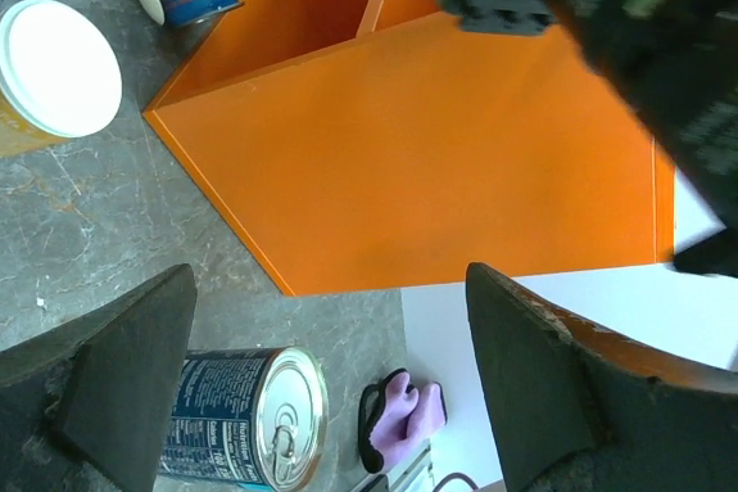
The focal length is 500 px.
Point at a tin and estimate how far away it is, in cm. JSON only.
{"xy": [248, 418], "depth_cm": 27.5}
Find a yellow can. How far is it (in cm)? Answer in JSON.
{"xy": [28, 79], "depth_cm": 22.4}
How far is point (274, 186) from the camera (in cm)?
40.7
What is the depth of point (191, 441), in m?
0.289
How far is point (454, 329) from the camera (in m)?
0.858
